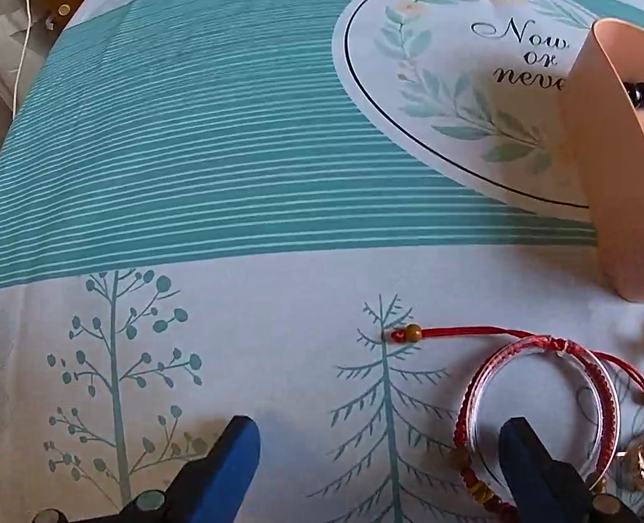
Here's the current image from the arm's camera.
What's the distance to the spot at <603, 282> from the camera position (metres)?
0.12

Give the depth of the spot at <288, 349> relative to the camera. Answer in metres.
0.13

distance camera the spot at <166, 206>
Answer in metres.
0.15

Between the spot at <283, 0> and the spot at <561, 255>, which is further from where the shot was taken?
spot at <283, 0>

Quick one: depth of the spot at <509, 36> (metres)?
0.18

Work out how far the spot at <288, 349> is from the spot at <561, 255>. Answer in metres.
0.11

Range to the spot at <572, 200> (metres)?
0.14

